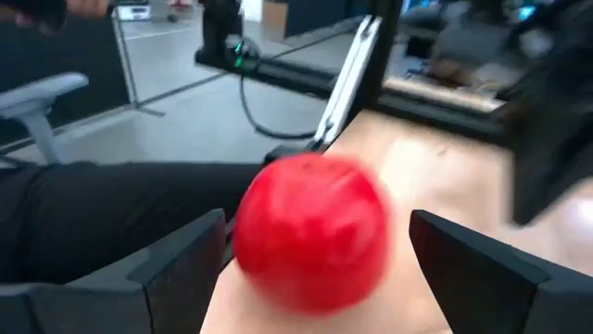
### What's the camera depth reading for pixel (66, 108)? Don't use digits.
one thousand seven hundred seventy-seven millimetres

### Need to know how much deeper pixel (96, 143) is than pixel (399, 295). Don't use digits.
one thousand four hundred eighty-nine millimetres

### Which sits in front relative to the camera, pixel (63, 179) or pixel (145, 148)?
pixel (63, 179)

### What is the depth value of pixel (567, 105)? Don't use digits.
one hundred sixty-two millimetres

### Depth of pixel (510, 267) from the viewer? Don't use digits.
sixty-five millimetres

